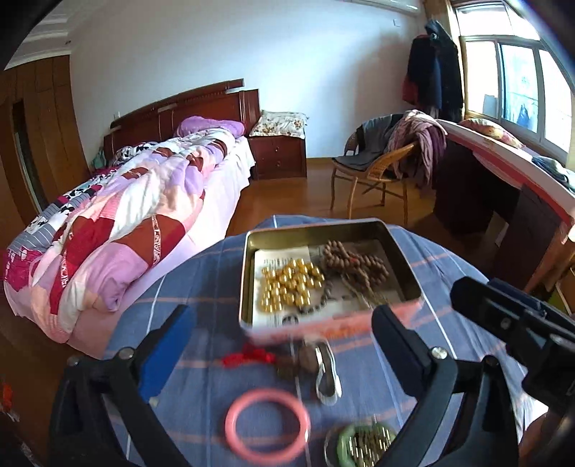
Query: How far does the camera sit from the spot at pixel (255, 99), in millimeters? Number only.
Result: 1788
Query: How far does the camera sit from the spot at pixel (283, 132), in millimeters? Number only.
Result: 1802
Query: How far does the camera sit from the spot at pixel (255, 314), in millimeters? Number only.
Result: 254
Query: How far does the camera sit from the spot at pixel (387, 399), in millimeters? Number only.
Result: 157
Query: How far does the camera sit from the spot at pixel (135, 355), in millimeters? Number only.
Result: 63
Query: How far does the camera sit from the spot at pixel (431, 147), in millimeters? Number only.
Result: 816
